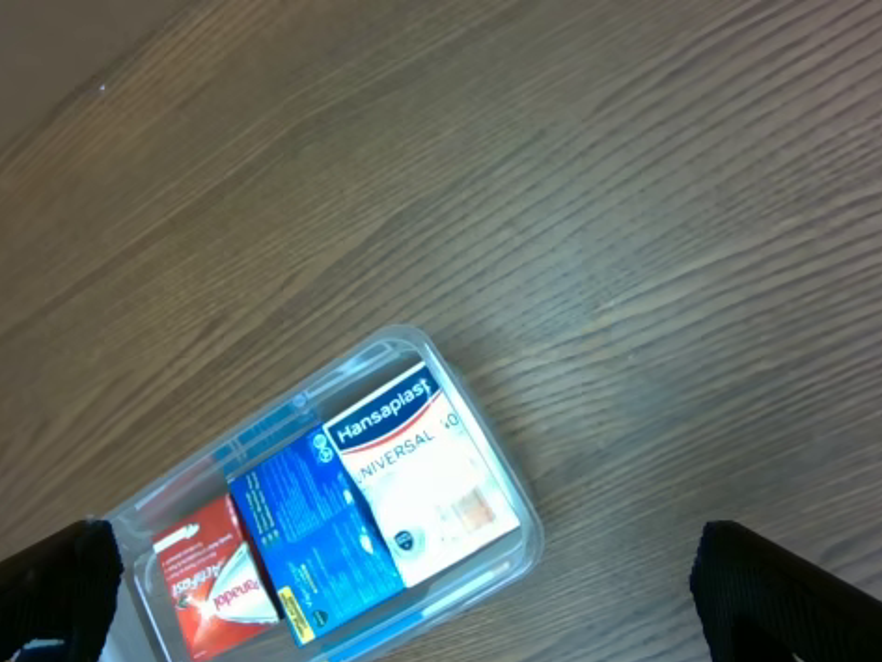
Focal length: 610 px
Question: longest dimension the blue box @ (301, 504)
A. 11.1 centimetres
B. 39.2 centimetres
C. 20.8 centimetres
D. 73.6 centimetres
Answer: A

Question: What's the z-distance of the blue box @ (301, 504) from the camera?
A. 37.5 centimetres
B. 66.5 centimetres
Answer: A

